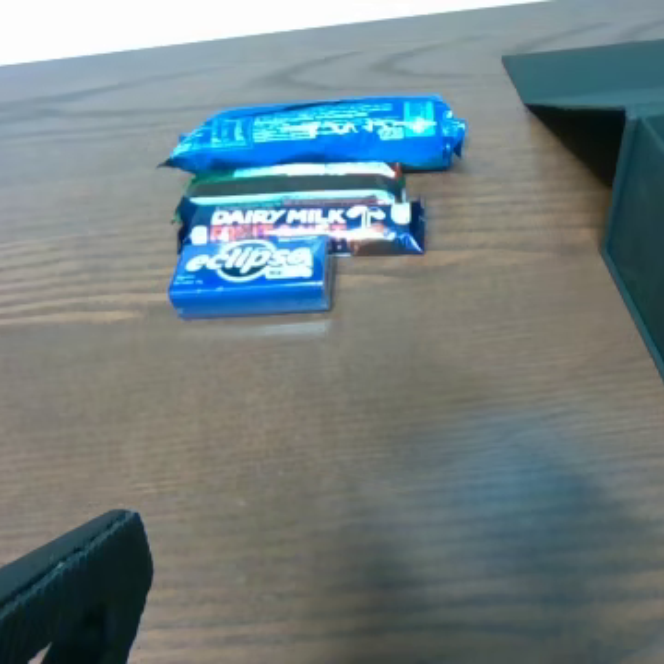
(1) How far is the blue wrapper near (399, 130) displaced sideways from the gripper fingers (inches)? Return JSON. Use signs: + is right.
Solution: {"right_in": -0.4}
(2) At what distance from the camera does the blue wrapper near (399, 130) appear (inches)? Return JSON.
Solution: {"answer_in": 13.9}
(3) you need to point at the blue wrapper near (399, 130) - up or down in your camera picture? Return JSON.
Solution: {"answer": "up"}
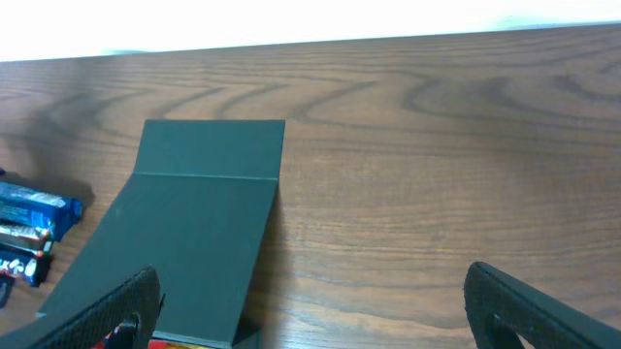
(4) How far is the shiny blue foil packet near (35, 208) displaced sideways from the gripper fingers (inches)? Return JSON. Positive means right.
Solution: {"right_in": -13.0}
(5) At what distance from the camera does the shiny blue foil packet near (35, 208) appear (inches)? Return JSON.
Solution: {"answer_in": 14.8}
